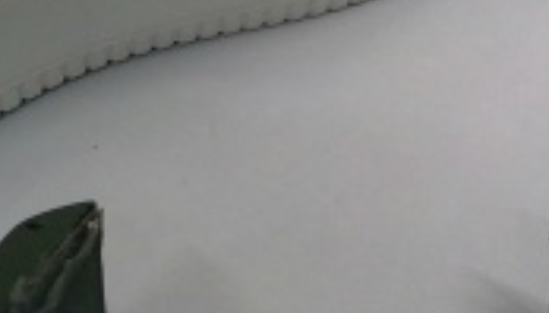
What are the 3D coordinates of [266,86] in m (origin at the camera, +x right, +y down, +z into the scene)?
(-0.002, -0.014, 0.145)

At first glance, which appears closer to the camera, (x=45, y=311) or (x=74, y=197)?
(x=45, y=311)

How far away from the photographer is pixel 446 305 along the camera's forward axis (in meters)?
0.109

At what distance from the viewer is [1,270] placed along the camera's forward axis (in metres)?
0.074

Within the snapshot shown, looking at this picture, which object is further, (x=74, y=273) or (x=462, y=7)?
(x=462, y=7)

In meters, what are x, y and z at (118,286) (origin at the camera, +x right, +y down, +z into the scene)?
(-0.026, 0.021, 0.112)

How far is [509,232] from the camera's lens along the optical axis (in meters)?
0.119

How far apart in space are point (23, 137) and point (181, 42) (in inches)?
1.58

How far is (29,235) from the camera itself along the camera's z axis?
82 mm

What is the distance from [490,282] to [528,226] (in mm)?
15

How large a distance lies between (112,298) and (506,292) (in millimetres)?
64

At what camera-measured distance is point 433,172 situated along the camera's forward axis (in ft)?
0.421

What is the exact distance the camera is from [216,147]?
0.133 meters

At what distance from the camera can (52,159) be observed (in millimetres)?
131

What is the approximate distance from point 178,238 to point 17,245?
41mm

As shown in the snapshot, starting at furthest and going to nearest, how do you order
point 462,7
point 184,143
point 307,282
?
point 462,7
point 184,143
point 307,282

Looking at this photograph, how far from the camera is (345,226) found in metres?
0.120

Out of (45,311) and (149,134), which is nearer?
(45,311)

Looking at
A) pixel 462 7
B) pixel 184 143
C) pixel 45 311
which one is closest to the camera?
pixel 45 311

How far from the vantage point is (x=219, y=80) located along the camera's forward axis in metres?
0.146

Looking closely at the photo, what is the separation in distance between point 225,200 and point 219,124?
1.9 cm

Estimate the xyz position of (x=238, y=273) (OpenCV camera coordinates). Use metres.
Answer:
(-0.006, 0.020, 0.113)
